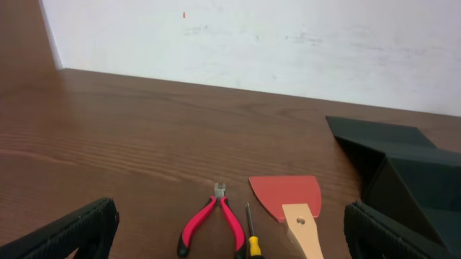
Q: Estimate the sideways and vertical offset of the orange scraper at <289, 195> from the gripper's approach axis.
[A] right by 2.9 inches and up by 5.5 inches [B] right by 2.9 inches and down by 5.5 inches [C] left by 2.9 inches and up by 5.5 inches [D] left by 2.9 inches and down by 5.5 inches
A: [B] right by 2.9 inches and down by 5.5 inches
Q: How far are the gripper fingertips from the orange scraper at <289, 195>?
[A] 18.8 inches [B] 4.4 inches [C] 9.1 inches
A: [C] 9.1 inches
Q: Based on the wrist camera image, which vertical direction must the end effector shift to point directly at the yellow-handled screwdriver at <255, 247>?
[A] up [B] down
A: [B] down
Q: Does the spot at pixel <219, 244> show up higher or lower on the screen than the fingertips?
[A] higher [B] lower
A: [B] lower
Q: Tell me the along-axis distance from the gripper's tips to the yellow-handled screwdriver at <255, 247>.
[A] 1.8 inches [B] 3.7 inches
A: [B] 3.7 inches
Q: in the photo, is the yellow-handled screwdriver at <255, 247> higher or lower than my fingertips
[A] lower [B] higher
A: [A] lower
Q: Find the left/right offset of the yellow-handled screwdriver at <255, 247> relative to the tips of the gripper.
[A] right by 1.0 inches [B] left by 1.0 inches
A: [A] right by 1.0 inches
